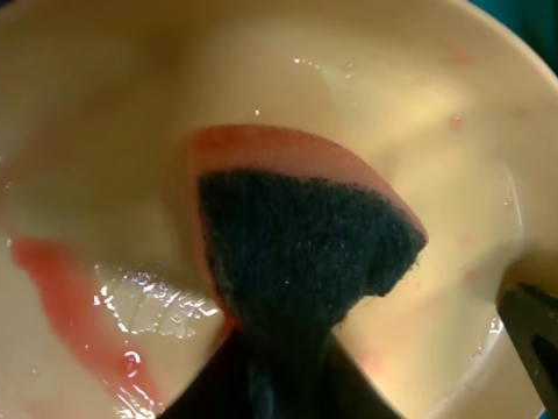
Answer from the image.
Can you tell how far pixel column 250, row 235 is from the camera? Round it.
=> 3 inches, roughly.
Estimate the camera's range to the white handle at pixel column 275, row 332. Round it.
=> I don't see a white handle.
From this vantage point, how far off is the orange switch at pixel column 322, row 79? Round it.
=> I'd need a view that shows the orange switch, and this one doesn't.
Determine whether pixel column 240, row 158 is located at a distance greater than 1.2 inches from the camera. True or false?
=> true
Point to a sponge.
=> column 303, row 233
